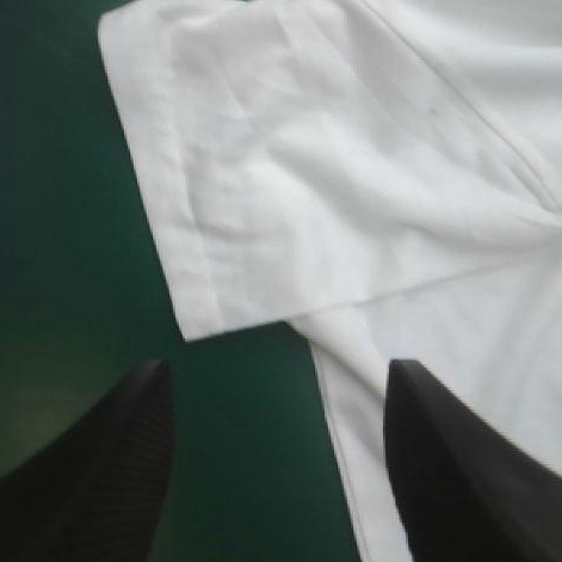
### does the gripper's pointing line pass within 4.9 cm of the white T-shirt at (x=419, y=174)
(Y/N)
N

### Determine the axial distance between the fingertips and the white T-shirt.
17 cm

